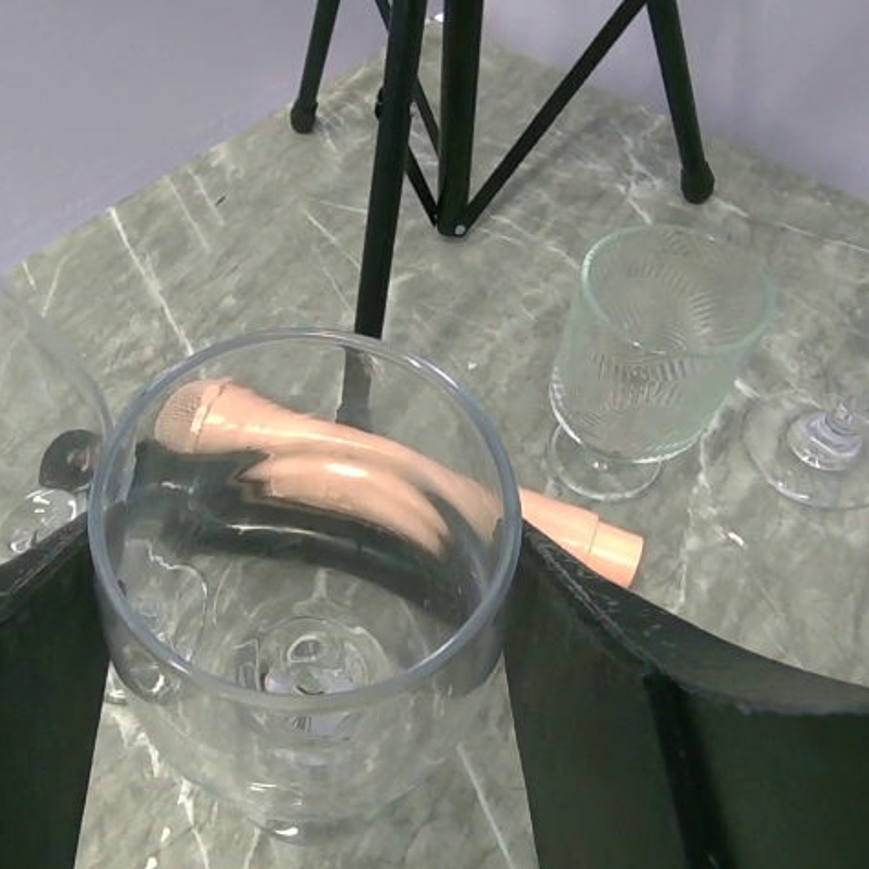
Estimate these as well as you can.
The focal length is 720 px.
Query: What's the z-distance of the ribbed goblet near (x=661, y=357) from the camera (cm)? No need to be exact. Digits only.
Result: 25
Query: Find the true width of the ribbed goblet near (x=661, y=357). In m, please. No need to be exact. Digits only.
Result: 0.07
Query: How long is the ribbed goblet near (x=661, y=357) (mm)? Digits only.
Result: 127
